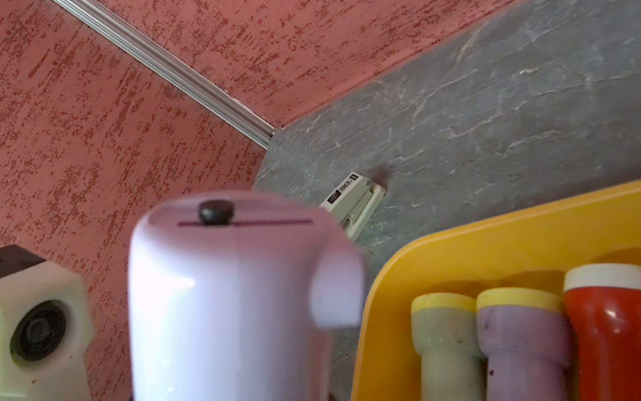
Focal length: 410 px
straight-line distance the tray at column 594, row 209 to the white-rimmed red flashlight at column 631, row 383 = 74 mm.
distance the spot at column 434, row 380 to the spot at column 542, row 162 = 175 mm.
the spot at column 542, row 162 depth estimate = 350 mm.
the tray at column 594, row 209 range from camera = 237 mm.
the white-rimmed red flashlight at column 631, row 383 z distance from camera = 219 mm.
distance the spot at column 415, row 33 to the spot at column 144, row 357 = 570 mm.
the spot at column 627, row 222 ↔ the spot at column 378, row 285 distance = 137 mm.
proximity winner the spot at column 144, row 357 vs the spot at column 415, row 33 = The spot at column 144, row 357.
